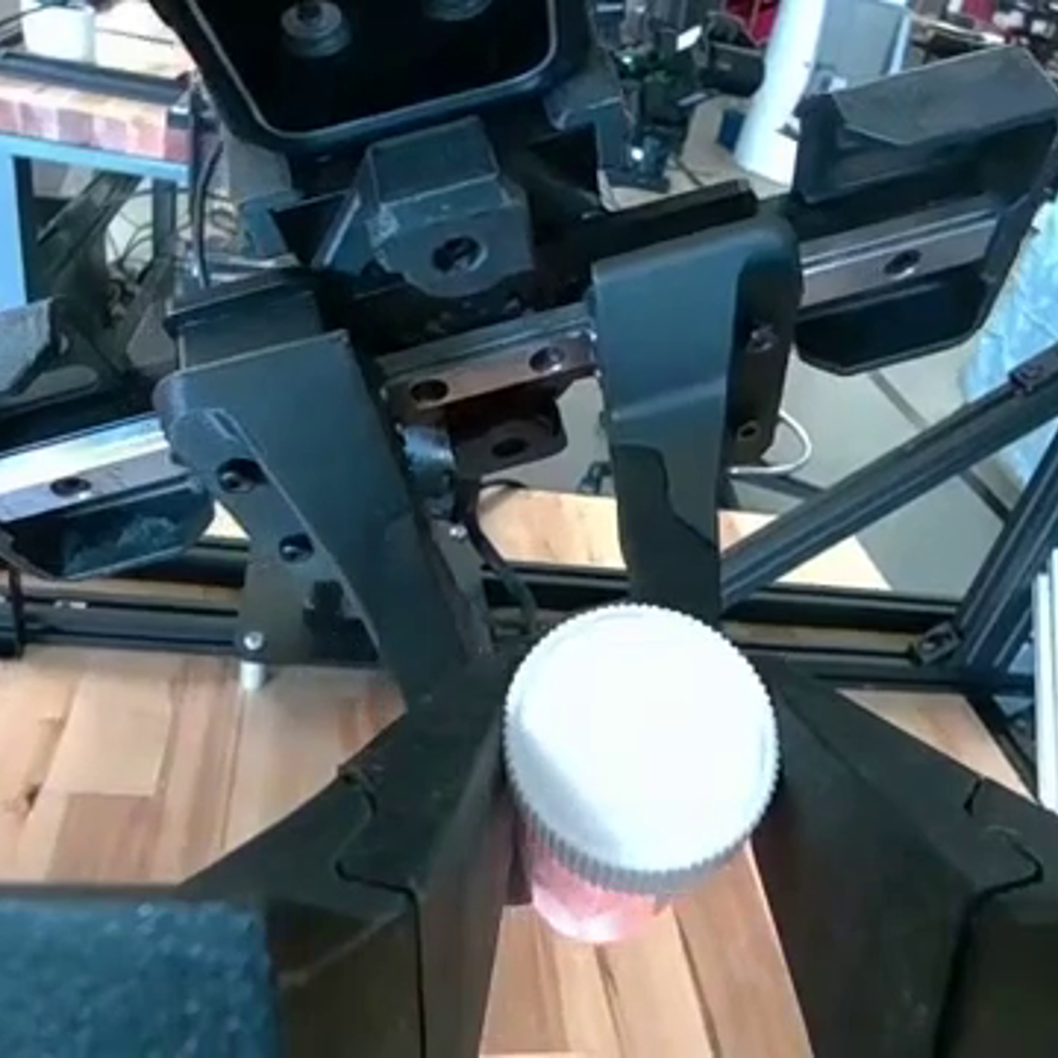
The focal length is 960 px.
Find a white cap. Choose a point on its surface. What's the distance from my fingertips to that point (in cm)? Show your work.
Where the fingertips would meet: at (644, 703), depth ≈ 11.0 cm
White cap: at (639, 709), depth ≈ 9.0 cm
Forward = object depth - fingertip depth = 9.0 - 11.0 = -2.0 cm
Right of the fingertips ≈ -0.2 cm
Down from the fingertips ≈ -0.3 cm
Total distance = √(forward² + right² + down²) = √((-2.0)² + (-0.2)² + (-0.3)²) = 2.0 cm
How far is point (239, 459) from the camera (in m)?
0.147
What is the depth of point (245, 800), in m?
0.413
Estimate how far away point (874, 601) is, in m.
0.605
